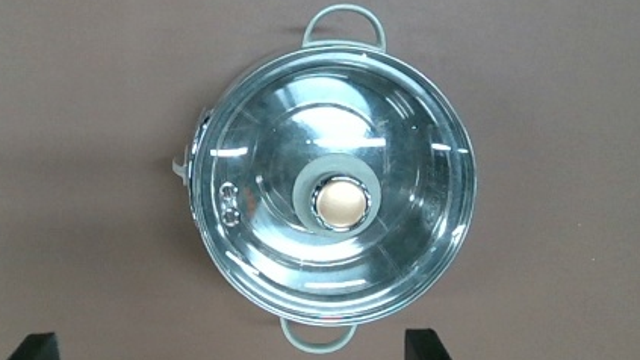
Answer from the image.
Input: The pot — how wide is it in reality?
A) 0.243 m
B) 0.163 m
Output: A
